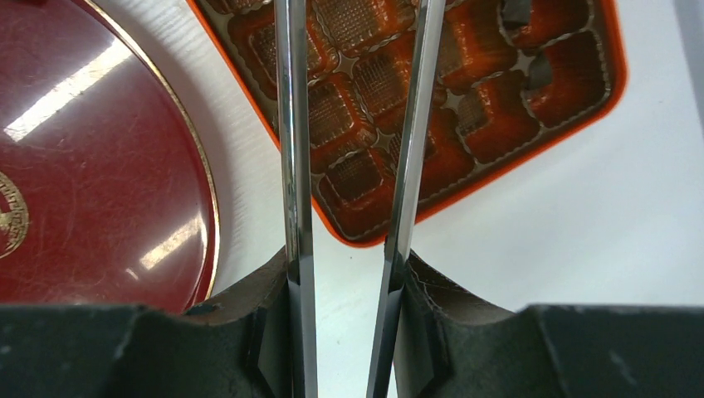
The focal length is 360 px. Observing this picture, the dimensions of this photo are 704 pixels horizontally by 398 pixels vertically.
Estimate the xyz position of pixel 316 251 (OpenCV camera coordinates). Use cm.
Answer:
(-2.4, 3.7, 25.9)

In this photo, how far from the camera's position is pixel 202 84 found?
0.213m

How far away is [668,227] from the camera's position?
0.305 m

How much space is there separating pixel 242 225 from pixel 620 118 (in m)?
0.287

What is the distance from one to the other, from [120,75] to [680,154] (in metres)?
0.403

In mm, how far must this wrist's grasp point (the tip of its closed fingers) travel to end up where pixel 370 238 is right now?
55

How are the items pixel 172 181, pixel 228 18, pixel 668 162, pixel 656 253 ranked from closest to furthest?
pixel 228 18
pixel 172 181
pixel 668 162
pixel 656 253

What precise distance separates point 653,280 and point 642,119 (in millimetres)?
154

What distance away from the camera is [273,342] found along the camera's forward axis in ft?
0.262

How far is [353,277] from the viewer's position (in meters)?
0.271

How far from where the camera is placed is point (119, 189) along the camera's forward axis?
222 millimetres

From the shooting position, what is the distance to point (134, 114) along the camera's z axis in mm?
210

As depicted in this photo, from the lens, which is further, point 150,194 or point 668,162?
point 668,162

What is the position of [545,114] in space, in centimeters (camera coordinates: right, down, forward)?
(12.2, -5.4, 22.3)

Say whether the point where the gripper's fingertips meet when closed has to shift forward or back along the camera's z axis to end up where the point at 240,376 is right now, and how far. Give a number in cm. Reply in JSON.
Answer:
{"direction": "back", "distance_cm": 9.0}

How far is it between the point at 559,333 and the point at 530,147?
0.642 feet

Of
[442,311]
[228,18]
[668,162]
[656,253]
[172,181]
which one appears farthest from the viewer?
[656,253]

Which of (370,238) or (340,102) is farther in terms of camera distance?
(340,102)

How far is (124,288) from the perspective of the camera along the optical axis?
24.2 centimetres

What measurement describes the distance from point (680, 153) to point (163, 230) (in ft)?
1.290

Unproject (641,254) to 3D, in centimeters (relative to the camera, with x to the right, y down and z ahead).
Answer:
(25.3, 4.7, 30.9)

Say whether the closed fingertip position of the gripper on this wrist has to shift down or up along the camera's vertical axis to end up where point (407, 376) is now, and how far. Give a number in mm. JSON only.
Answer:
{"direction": "down", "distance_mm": 29}

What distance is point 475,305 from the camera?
0.076 metres

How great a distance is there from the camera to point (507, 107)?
22.6cm

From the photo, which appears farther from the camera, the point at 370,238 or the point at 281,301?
the point at 370,238

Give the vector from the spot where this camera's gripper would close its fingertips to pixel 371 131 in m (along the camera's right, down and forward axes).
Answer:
(0.015, -0.061, 0.081)

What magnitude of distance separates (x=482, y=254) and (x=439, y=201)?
0.105 metres
